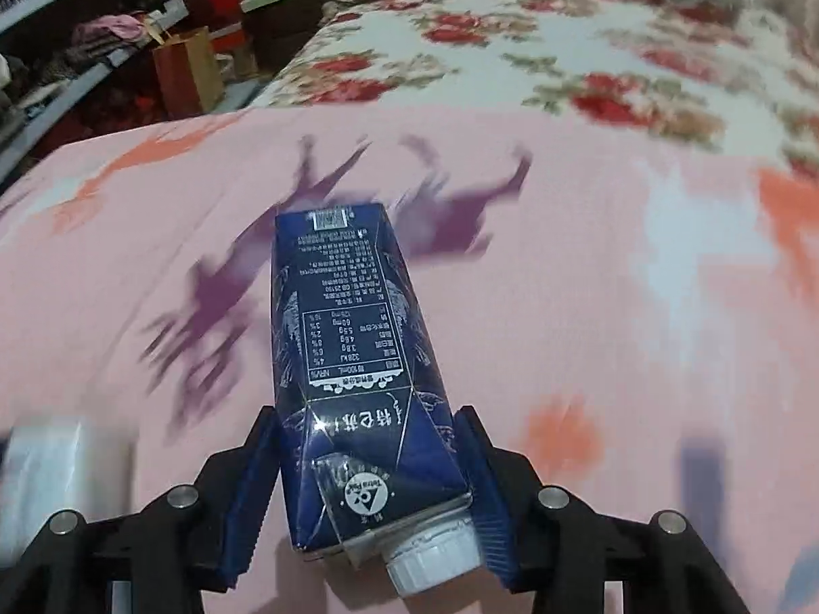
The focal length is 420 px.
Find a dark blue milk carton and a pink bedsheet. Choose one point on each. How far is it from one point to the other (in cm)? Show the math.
Dark blue milk carton: at (372, 476), depth ≈ 9.5 cm
Pink bedsheet: at (662, 320), depth ≈ 15.6 cm
Offset in the image plane ≈ 13.9 cm
Depth offset = 15.6 - 9.5 = 6.1 cm
Straight-line distance = √(offset in the image plane² + depth offset²) = √(13.9² + 6.1²) = 15.2 cm
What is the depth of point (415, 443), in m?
0.099
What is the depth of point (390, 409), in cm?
10.4
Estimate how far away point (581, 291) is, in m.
0.174
